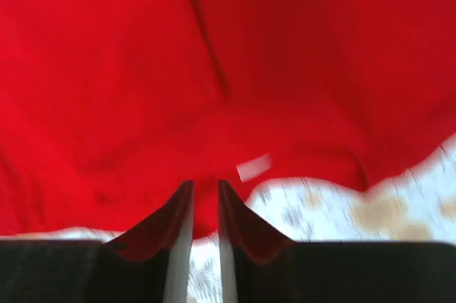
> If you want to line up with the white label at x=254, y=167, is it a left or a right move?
Right
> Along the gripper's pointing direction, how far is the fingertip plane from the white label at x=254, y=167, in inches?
~2.1 in
